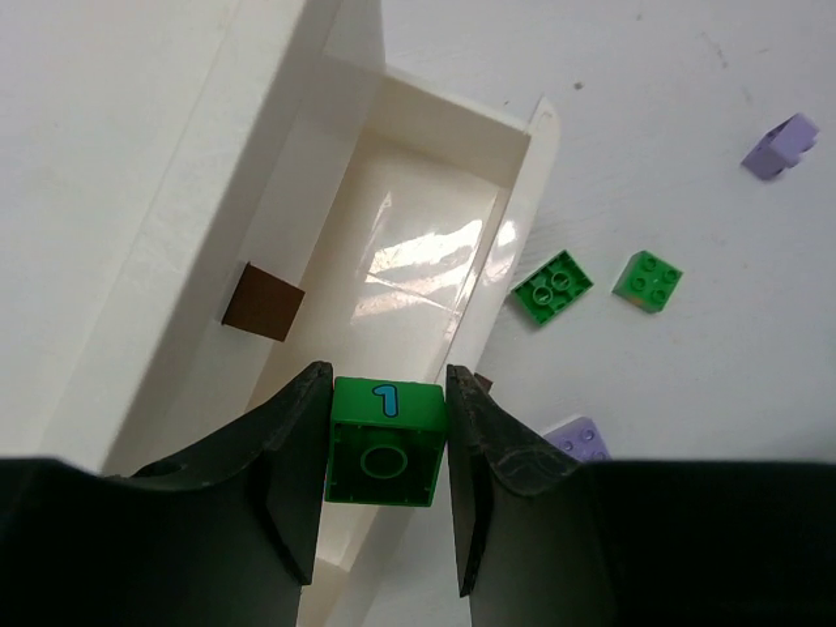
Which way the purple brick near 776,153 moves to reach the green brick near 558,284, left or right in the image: left.
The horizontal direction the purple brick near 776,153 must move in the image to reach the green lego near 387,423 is left.
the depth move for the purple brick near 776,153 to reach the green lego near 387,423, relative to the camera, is closer
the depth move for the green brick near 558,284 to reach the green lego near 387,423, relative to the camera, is closer
